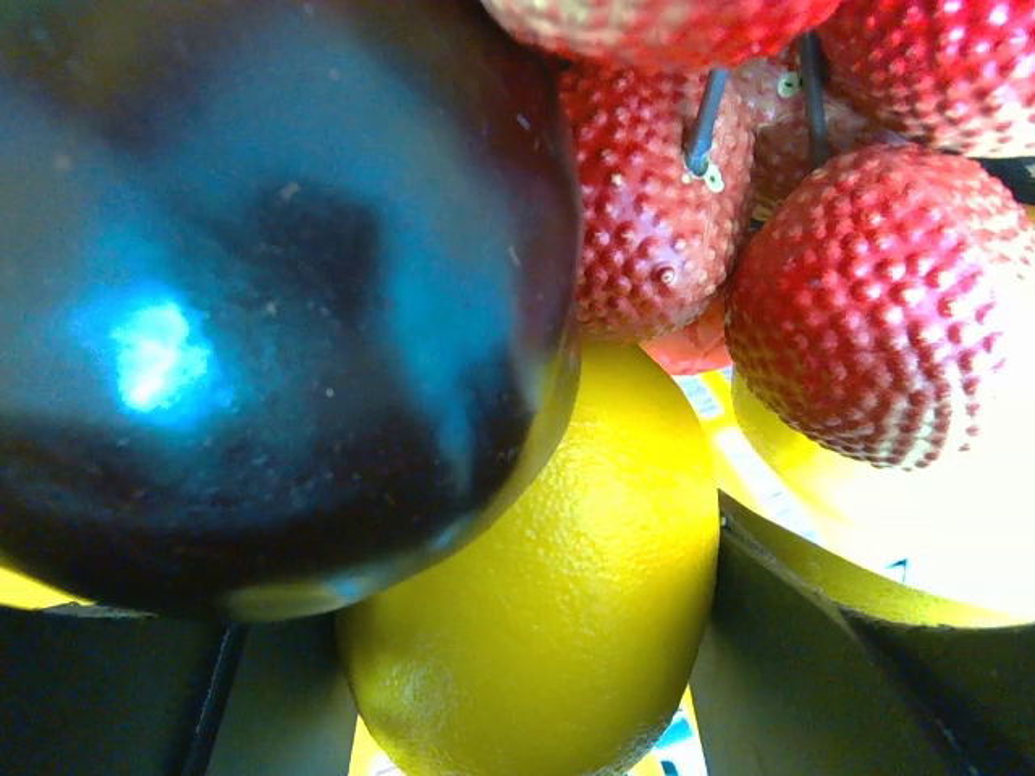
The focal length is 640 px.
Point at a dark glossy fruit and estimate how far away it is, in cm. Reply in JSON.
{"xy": [293, 225], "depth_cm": 4.4}
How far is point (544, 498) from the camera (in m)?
0.08
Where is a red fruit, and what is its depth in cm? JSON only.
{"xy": [875, 319], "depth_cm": 6.6}
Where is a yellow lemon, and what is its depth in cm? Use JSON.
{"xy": [537, 653], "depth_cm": 8.5}
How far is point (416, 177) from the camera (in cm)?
4.6
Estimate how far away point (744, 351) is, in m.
0.08
